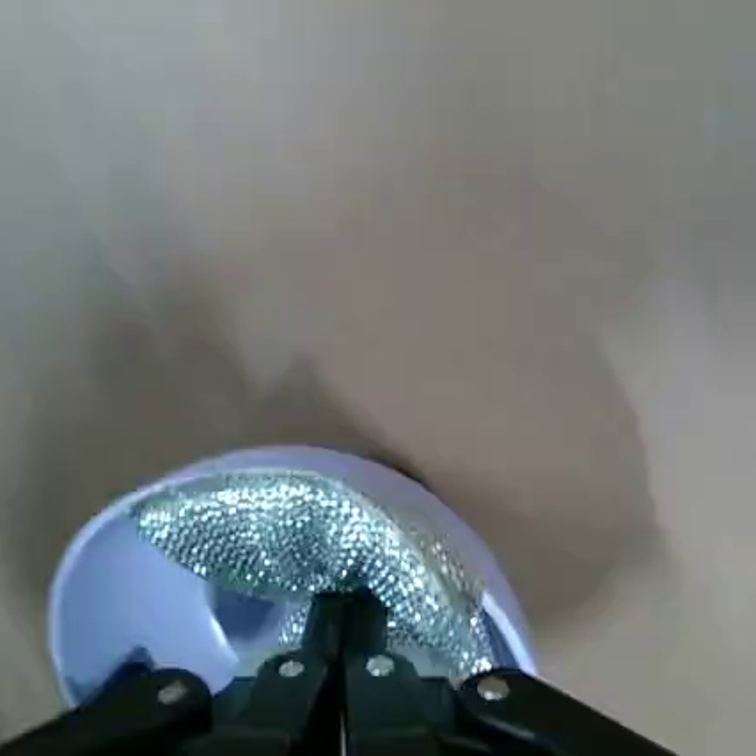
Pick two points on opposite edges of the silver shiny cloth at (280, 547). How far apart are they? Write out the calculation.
Physical span ≈ 8.6 cm
Edge pixels: (164, 488), (494, 657)
Span in the image = sqrt((494 - 164)^2 + (657 - 488)^2) = 371 px
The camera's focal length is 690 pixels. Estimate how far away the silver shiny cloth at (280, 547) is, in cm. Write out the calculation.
Depth = focal length * physical span / span in the image = 690 * 8.6 / 371 = 16.0 cm
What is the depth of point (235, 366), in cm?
21.1
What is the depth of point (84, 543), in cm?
17.6
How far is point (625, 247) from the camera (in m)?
0.171
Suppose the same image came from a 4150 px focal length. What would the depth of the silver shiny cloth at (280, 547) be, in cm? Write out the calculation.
Depth = focal length * physical span / span in the image = 4150 * 8.6 / 371 = 96.2 cm
